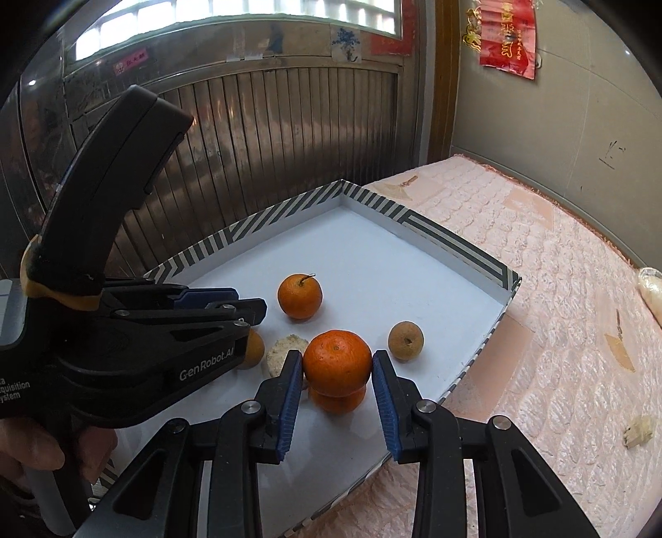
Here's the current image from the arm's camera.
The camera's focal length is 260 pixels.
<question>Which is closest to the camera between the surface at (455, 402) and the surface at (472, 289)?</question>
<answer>It's the surface at (455, 402).</answer>
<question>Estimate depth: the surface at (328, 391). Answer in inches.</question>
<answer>I'd estimate 4.4 inches.</answer>
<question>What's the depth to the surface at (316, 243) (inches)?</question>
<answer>Its depth is about 10.0 inches.</answer>
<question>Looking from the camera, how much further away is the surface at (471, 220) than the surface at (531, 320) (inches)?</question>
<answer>That's about 4.3 inches.</answer>
